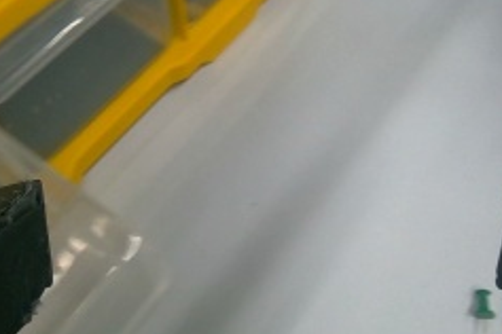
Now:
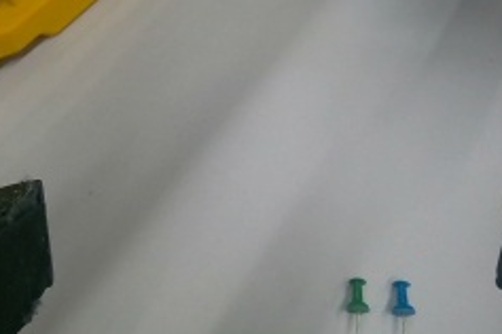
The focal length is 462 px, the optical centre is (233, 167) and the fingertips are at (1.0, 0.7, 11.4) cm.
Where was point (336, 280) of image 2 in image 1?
[463, 289]
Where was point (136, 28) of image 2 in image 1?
[278, 57]
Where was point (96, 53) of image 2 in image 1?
[246, 80]
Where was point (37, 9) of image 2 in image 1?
[204, 43]
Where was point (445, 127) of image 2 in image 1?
out of view
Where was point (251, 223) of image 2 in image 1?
[388, 236]
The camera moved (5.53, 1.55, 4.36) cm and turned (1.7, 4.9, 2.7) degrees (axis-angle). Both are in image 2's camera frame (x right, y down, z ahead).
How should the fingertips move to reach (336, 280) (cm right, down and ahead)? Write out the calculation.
Same point in image 1: (463, 289)
Lens distortion: small
With the camera's turn undone = (463, 289) rotated by (-1.7, -4.9, -2.7) degrees = (423, 289)
Parallax in x = 423 − 336 = 87 px
Pixels from centre = 423 − 233 = 190 px
Depth = (focal length × move right − pixels from centre × move ahead) ÷ parallax = (462 × 5.53 − 190 × 4.36) ÷ 87 = (2554.86 − 828.4) ÷ 87 = 1726.46 ÷ 87 = 19.8 cm
Right of the camera = (x − centre x) × depth ÷ focal length = (336 − 233) × 19.8 ÷ 462 = 4.4 cm
Down from the camera = (y − centre y) × depth ÷ focal length = (280 − 167) × 19.8 ÷ 462 = 4.8 cm
From the fingertips = (right, down, depth) − fingertips = (4.4, 4.8, 19.8) − (1.0, 0.7, 11.4) = (3.4, 4.1, 8.4) cm
Between the fingers? no
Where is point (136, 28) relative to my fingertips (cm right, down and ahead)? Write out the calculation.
Same point in image 1: (278, 57)
Lens distortion: small
With the camera's turn undone = (278, 57) rotated by (-1.7, -4.9, -2.7) degrees = (233, 71)
Parallax in x = 233 − 136 = 97 px
Pixels from centre = 233 − 233 = 0 px
Depth = (focal length × move right − pixels from centre × move ahead) ÷ parallax = (462 × 5.53 − 0 × 4.36) ÷ 97 = (2554.86 − 0) ÷ 97 = 2554.86 ÷ 97 = 26.3 cm
Right of the camera = (x − centre x) × depth ÷ focal length = (136 − 233) × 26.3 ÷ 462 = -5.5 cm
Down from the camera = (y − centre y) × depth ÷ focal length = (28 − 167) × 26.3 ÷ 462 = -7.9 cm
From the fingertips = (right, down, depth) − fingertips = (-5.5, -7.9, 26.3) − (1.0, 0.7, 11.4) = (-6.5, -8.6, 14.9) cm
Between the fingers? no
